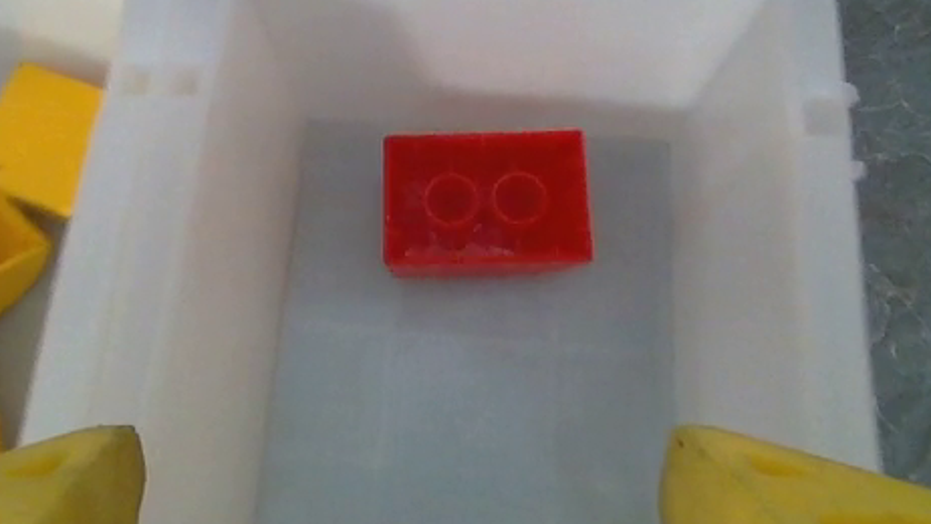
| depth of the yellow brick at [27, 150] | 19 centimeters |
| jaw tips to the red lego forward along the gripper's axis | 10 centimeters |
| the red lego left or right of hand | Right |
| required lateral move for the yellow brick at [27, 150] | Left |
